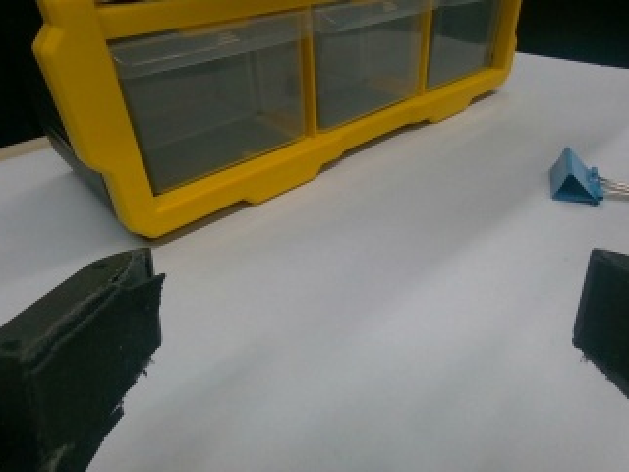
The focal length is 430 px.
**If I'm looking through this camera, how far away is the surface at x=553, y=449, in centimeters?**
14.4 centimeters

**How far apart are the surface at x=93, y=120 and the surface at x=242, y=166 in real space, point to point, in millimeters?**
93 millimeters

